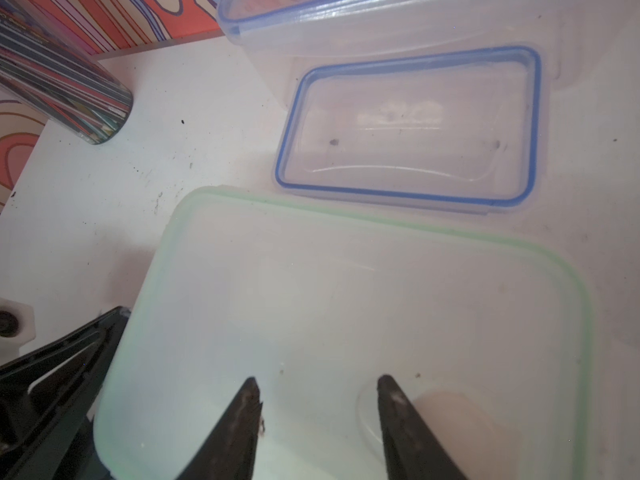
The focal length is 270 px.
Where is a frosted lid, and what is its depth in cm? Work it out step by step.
Position in the image: (416, 132)
Endpoints: (288, 118), (537, 130)
Size in pixels = √((537 − 288)² + (130 − 118)²) = 249 px
Real size ≈ 18.7 cm
Distance = focal length × real size / size in pixels = 270 × 18.7 / 249 = 20.3 cm
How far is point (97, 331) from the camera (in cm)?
15.4
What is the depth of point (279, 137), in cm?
24.5
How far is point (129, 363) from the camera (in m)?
0.14
